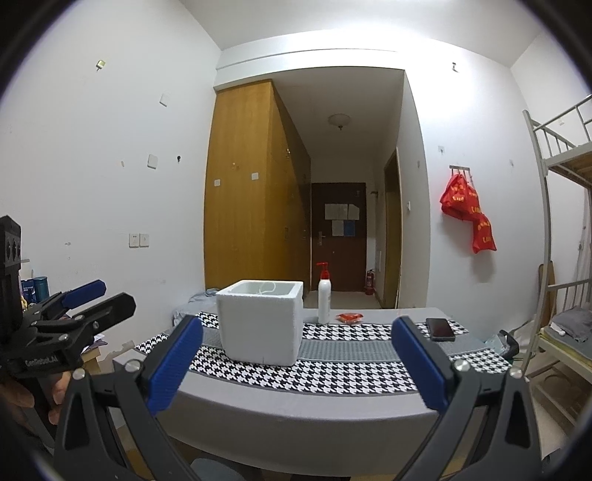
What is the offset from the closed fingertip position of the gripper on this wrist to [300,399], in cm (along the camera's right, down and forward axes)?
(0.7, 22.1, 20.7)

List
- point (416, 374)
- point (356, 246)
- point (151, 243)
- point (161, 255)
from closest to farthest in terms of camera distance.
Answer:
point (416, 374) → point (151, 243) → point (161, 255) → point (356, 246)

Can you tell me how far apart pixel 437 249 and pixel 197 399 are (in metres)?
1.660

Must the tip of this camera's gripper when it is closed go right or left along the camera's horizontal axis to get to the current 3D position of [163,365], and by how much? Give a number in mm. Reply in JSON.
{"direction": "left", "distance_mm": 53}

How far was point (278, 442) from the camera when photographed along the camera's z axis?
282 millimetres

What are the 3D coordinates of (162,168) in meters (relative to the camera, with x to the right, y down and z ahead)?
(-0.938, -0.589, 1.317)

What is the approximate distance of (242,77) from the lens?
166.4 centimetres

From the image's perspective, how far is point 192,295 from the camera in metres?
1.729

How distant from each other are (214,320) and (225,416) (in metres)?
0.451

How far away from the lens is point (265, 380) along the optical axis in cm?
39.4

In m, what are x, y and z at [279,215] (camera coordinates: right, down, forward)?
(-0.164, -0.358, 2.189)

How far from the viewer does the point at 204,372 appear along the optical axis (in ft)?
1.318

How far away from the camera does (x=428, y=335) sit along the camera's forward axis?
0.545 metres

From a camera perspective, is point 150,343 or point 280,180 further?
point 280,180

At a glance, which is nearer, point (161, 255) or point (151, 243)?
point (151, 243)

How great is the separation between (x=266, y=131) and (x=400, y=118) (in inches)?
53.77

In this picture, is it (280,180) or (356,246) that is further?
(356,246)

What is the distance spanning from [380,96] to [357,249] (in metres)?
2.773

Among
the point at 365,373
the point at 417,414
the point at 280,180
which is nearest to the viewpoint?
the point at 417,414

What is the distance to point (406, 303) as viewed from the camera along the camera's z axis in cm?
197.4

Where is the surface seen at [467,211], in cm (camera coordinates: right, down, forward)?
(120.7, -28.4, 125.3)

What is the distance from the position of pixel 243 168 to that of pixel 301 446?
1.888m

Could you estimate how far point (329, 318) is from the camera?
713 millimetres

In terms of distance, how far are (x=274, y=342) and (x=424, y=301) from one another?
4.805 ft

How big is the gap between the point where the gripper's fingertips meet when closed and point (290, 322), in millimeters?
329

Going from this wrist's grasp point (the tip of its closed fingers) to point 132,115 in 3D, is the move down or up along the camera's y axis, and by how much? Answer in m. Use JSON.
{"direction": "up", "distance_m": 0.880}

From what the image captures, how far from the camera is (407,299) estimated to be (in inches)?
76.81
